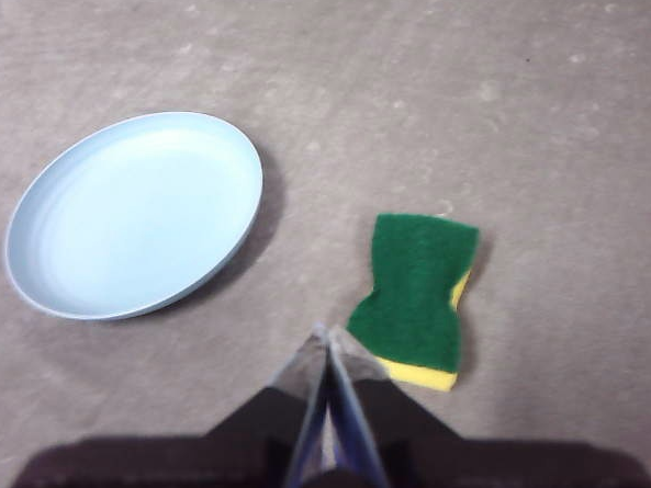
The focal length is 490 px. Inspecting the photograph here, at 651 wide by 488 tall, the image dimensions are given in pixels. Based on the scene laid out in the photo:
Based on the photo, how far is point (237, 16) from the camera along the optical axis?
1.851 feet

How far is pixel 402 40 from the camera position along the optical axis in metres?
0.494

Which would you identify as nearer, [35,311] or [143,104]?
[35,311]

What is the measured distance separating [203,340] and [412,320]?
143 mm

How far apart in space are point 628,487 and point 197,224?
0.361 meters

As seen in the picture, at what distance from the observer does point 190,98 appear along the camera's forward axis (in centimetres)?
49.1

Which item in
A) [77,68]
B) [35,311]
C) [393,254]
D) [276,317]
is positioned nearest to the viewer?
[393,254]

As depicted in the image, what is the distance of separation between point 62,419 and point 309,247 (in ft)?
0.643

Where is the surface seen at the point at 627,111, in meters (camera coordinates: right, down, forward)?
(0.241, -0.106, 0.395)

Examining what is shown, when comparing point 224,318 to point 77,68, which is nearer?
point 224,318

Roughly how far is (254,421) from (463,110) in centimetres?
39.2

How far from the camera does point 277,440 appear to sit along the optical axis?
0.220ft

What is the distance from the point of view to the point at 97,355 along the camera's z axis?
33.9cm

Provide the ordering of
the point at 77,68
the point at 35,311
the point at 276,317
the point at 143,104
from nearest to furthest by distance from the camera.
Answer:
the point at 276,317 → the point at 35,311 → the point at 143,104 → the point at 77,68

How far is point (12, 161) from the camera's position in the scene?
0.472 metres

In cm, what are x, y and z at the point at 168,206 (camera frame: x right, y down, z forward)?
(-12.7, -3.0, 40.1)

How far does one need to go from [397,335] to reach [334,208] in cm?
13.5

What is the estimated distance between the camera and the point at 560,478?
0.053 meters

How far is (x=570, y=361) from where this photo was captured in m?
0.289

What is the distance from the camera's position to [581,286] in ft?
1.033

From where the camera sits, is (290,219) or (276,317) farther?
(290,219)

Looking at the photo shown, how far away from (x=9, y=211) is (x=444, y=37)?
0.429 metres

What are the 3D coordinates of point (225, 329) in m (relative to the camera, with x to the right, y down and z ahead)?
(-0.068, 0.058, 0.336)
